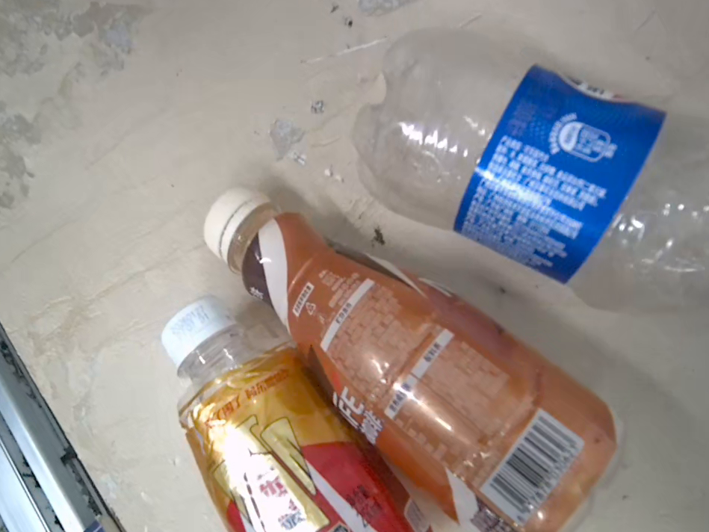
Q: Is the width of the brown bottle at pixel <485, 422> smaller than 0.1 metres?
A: Yes.
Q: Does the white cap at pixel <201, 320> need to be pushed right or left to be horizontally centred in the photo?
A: Right.
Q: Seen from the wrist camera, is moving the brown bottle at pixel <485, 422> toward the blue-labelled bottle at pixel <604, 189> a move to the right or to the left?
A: Right.
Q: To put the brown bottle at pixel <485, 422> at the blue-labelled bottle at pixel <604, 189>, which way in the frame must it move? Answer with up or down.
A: Up.
